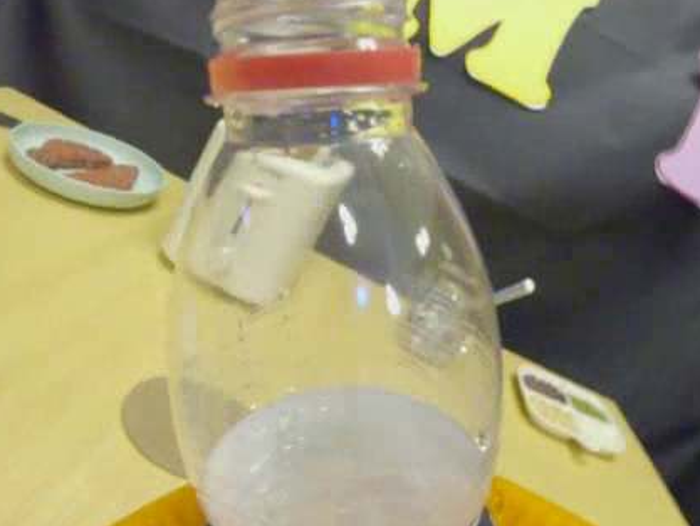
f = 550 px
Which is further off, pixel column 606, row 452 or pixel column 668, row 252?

Probably pixel column 668, row 252.

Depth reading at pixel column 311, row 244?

About 8.1 centimeters.

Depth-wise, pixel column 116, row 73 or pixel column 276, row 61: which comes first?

Pixel column 276, row 61, I think.

